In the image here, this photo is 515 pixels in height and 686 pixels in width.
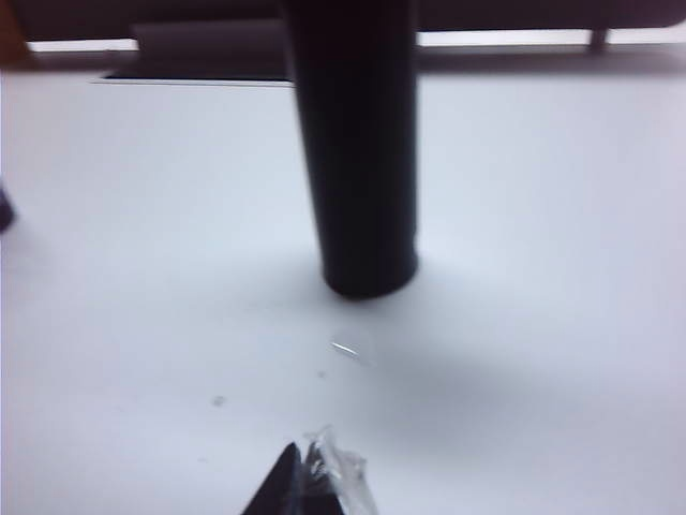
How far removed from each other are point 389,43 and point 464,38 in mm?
514

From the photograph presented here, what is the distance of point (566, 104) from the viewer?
1.611 ft

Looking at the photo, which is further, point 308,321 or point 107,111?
point 107,111

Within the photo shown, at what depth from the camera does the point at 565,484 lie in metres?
0.200

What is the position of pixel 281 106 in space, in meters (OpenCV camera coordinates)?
(-0.079, -0.174, 0.570)

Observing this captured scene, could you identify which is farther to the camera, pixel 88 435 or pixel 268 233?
pixel 268 233

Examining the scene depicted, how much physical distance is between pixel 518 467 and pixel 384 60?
7.38 inches

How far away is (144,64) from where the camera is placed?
2.539 feet

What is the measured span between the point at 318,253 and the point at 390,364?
0.110 m

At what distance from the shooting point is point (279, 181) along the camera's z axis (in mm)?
429

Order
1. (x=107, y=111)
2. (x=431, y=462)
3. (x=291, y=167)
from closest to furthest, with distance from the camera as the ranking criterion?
1. (x=431, y=462)
2. (x=291, y=167)
3. (x=107, y=111)

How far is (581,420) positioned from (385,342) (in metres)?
0.101

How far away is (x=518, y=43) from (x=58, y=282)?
60.9 centimetres

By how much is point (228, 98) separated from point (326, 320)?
42.4 cm

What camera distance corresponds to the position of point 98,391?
0.264m

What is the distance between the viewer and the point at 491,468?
0.683 feet

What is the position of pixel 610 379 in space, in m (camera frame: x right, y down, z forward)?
(0.126, 0.059, 0.237)

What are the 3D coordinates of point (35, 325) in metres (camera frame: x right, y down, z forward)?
(-0.200, 0.044, 0.312)

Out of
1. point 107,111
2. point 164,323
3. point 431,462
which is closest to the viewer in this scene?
point 431,462

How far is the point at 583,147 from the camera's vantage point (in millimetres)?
418

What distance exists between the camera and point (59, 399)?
26.2 centimetres

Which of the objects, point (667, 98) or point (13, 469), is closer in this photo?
point (13, 469)

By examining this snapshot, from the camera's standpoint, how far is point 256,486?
0.213m
